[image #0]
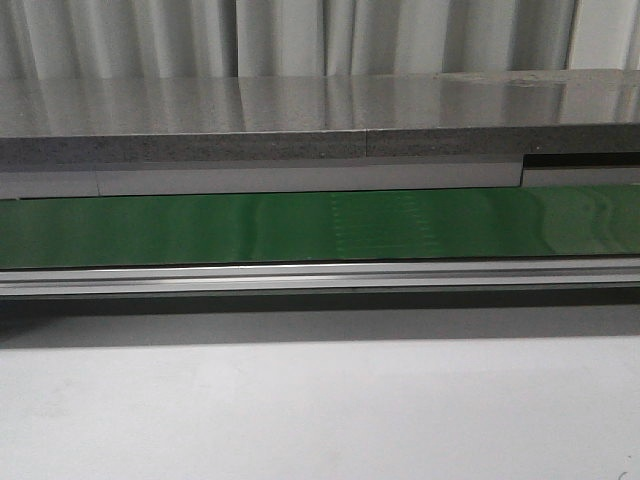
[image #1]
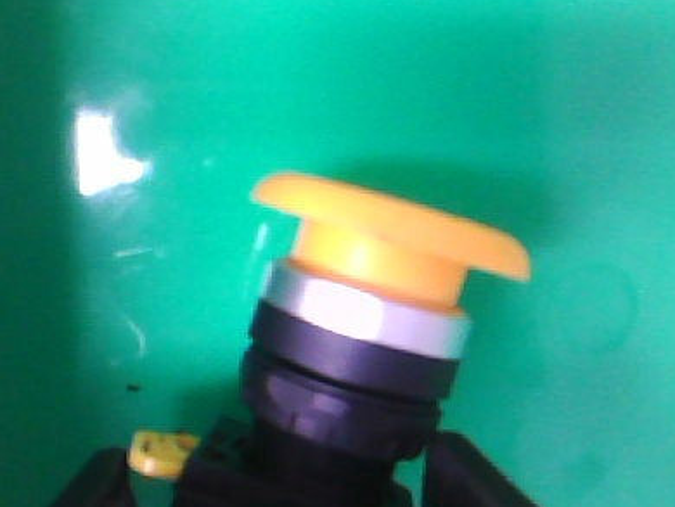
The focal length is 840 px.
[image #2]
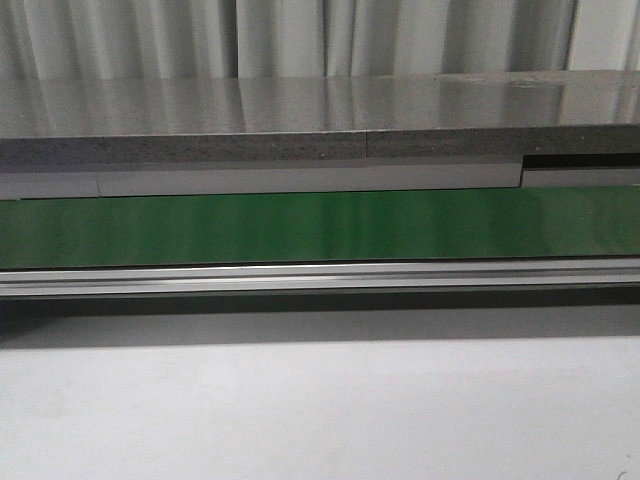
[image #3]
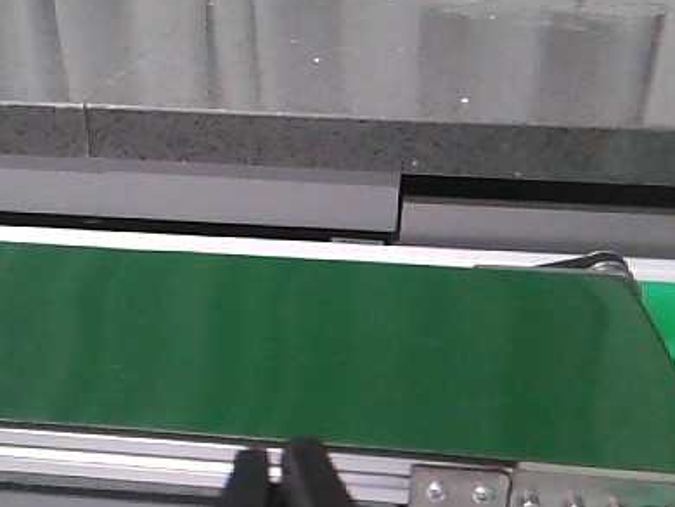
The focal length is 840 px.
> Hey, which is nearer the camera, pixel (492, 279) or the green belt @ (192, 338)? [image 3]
the green belt @ (192, 338)
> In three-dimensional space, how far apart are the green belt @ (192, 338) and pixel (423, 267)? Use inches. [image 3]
4.9 inches
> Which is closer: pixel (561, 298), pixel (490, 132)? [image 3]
pixel (561, 298)
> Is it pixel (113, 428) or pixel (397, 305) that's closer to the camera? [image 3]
pixel (113, 428)
